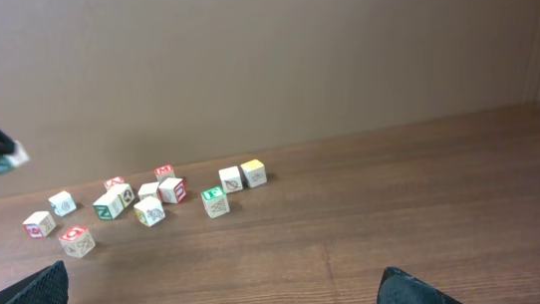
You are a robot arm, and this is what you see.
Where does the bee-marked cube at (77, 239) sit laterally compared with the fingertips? The arm's lateral step to align the jaws with the bee-marked cube at (77, 239) is 198 millimeters left.
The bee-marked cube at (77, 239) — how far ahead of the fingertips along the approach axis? To be level with the bee-marked cube at (77, 239), the gripper must still advance 277 millimeters.
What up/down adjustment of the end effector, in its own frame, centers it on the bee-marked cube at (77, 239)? The gripper's vertical error to the bee-marked cube at (77, 239), expressed in its own frame, is 201 millimeters down.
